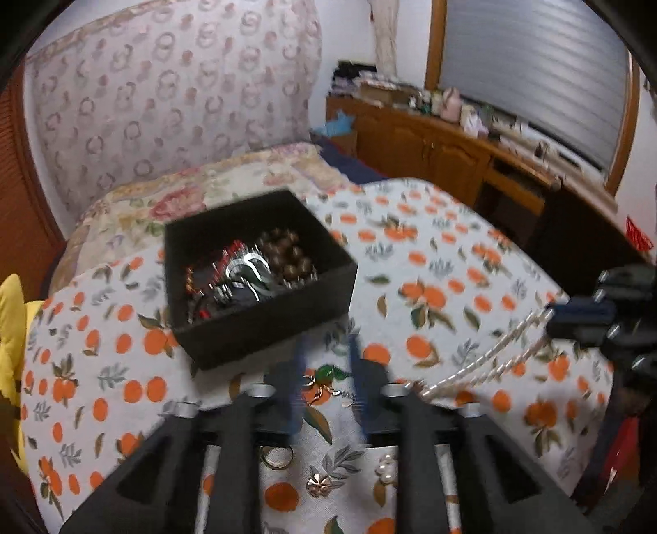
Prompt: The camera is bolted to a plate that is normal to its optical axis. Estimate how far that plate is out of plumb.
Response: approx. 44 degrees

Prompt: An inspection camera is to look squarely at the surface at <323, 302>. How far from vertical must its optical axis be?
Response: approx. 89 degrees

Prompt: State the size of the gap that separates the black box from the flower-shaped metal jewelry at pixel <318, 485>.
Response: approx. 0.096 meters

